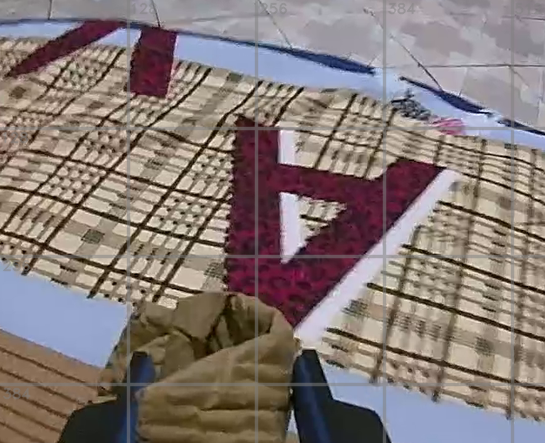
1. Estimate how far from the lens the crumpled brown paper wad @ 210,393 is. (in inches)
Approx. 4.0 inches.
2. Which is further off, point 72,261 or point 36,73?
Point 36,73.
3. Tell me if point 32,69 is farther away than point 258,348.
Yes.
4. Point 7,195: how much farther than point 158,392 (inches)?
Approx. 3.9 inches.
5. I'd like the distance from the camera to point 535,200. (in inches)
Approx. 8.8 inches.
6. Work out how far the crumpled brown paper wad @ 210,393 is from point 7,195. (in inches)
Approx. 5.7 inches.
